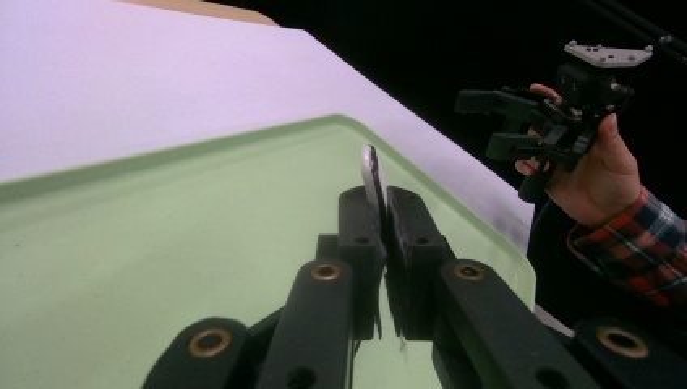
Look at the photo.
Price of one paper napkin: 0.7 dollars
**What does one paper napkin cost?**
One paper napkin costs 0.7 dollars.

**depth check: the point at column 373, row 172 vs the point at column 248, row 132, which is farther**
point at column 248, row 132

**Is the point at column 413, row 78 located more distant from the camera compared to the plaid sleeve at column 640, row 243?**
Yes

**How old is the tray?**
I can't tell the tray's age from the photo.

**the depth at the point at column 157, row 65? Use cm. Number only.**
31.3

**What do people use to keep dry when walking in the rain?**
An umbrella or raincoat

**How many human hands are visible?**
Just one

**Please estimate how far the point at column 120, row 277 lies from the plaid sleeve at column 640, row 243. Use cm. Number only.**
47.0

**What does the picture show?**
A black gripper holds a thin, light-coloured object over a pale green tray on a white table, while a person's hand holds another black device on the right.

